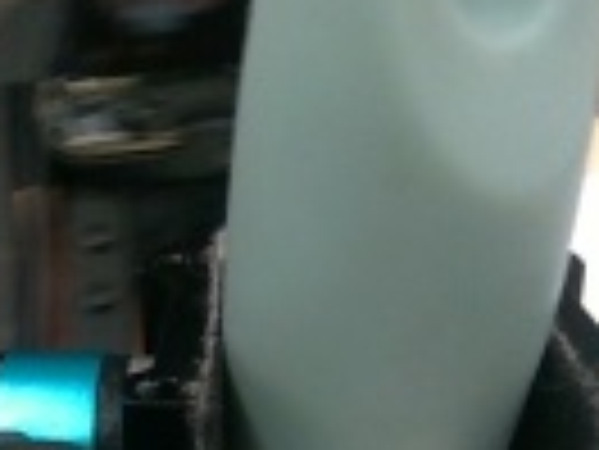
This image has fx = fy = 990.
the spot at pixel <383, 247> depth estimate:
73 mm
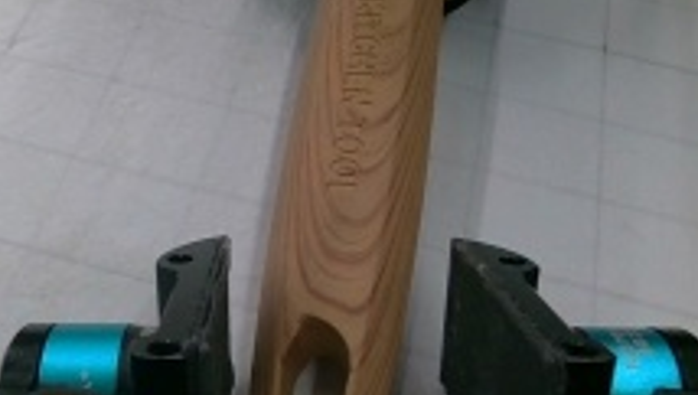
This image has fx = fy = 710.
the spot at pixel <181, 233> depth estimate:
121 mm
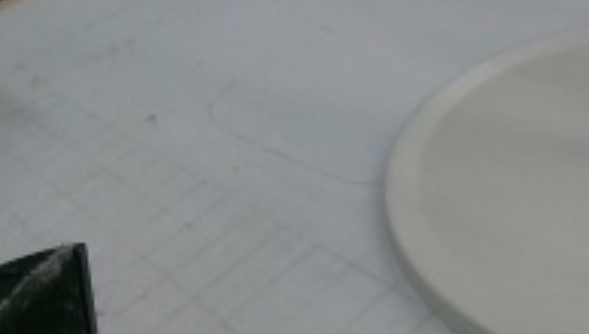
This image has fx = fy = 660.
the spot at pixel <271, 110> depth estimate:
348 mm
